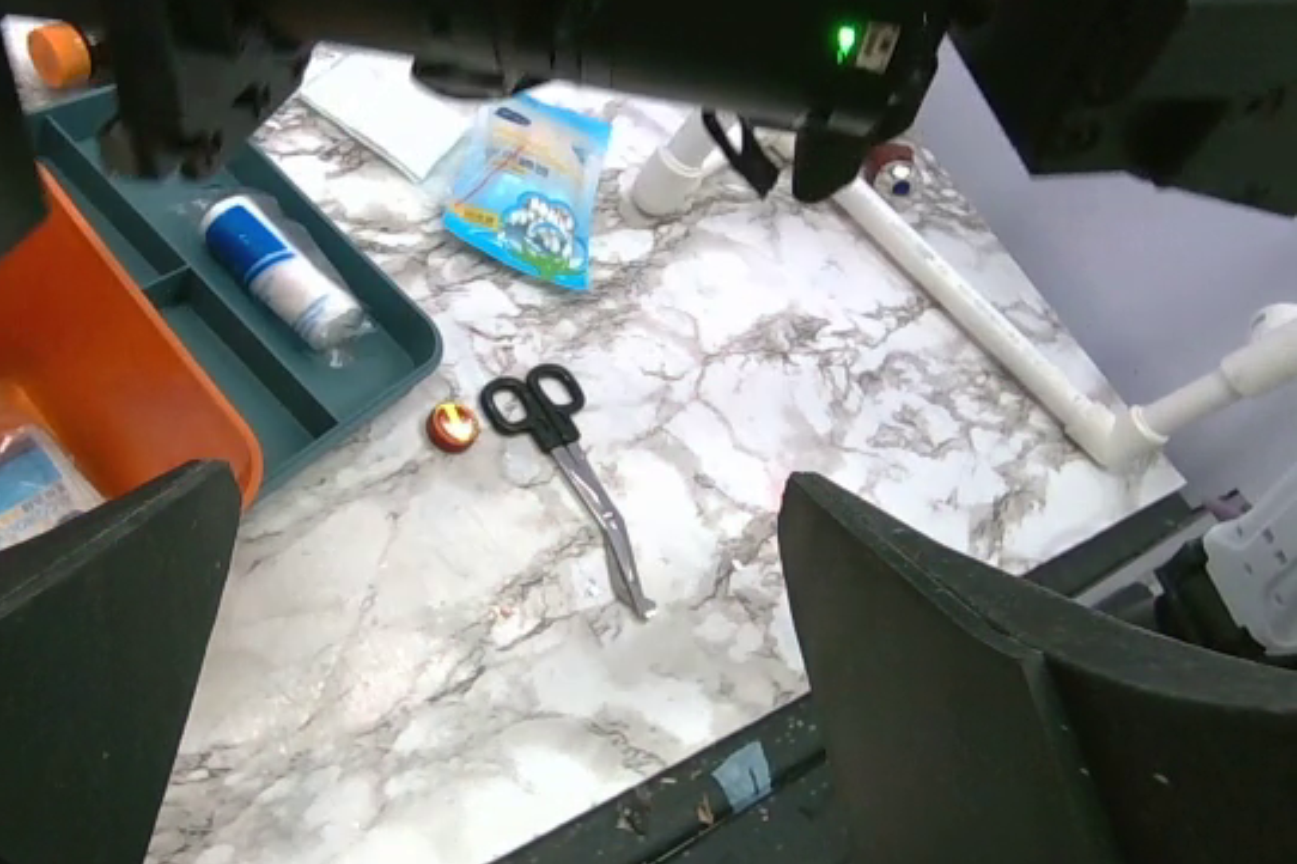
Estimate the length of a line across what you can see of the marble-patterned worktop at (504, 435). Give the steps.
Actual size ~ 38.9 cm
Opposite edges: (341, 133), (678, 756)
Apparent size = sqrt((678 - 341)**2 + (756 - 133)**2) = 708 px
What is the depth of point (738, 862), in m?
0.413
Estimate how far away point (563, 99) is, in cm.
67.7
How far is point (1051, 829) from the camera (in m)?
0.069
